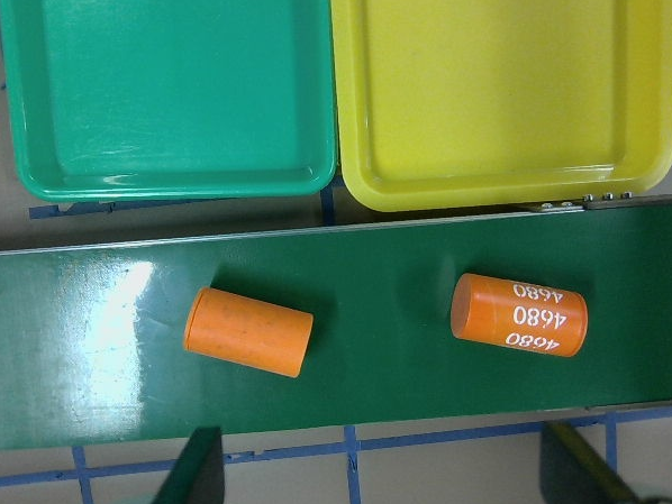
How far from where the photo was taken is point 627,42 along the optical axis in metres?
0.416

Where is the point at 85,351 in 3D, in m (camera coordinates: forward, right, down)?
(0.389, -0.185, 0.074)

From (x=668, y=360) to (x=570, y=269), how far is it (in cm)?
10.5

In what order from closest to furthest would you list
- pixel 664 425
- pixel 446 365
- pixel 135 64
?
1. pixel 446 365
2. pixel 135 64
3. pixel 664 425

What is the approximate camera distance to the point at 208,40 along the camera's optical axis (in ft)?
1.370

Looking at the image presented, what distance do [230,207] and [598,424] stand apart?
38.3 cm

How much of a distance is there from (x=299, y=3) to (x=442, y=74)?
12.7cm

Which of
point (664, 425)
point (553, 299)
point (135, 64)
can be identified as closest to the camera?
point (553, 299)

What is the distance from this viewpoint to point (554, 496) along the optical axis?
13.5 cm

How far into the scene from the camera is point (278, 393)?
1.300 feet

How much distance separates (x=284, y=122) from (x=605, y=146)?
0.876ft

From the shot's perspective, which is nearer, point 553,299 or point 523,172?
point 553,299

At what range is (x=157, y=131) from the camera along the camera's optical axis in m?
0.429

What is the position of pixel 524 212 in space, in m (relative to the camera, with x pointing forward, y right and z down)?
(0.386, 0.139, -0.029)

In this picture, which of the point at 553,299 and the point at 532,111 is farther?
the point at 532,111

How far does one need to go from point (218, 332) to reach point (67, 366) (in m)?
0.125

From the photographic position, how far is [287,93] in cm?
42.4

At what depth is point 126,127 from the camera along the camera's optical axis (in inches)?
16.84

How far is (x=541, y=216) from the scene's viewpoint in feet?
1.234

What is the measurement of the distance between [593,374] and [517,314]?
0.302ft

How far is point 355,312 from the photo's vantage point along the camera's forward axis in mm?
386

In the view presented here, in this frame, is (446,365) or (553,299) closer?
(553,299)

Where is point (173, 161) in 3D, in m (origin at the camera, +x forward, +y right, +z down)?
(0.432, -0.134, -0.075)
